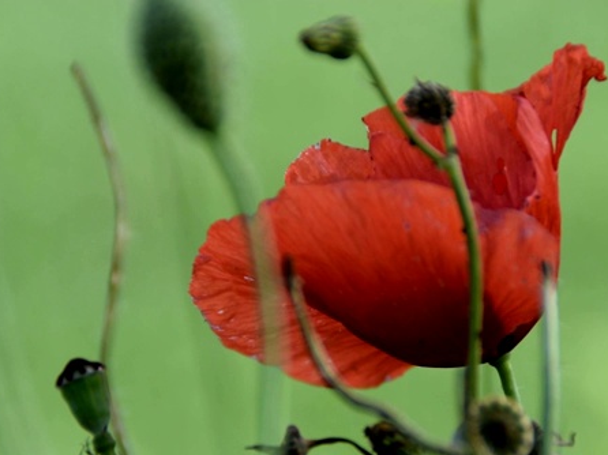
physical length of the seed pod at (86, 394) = 1.3 centimetres
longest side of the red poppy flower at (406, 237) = 8.1 centimetres
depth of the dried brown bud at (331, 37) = 40.7 centimetres
